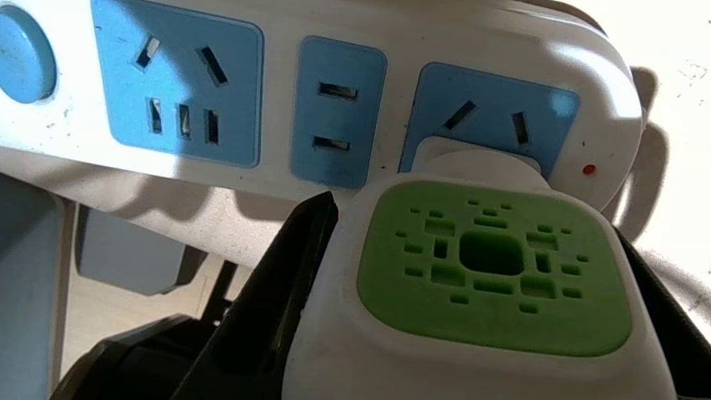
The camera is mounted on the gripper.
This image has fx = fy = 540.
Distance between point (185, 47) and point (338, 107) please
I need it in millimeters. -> Close to 38 mm.
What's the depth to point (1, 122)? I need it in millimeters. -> Its depth is about 153 mm.
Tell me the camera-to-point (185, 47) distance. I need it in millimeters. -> Roughly 133 mm.
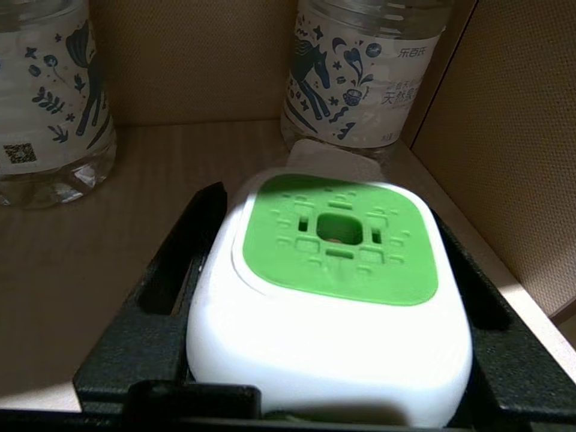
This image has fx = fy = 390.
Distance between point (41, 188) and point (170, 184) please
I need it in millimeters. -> Close to 56 mm.
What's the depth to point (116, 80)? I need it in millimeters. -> Its depth is about 199 mm.
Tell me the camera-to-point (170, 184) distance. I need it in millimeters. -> Roughly 193 mm.
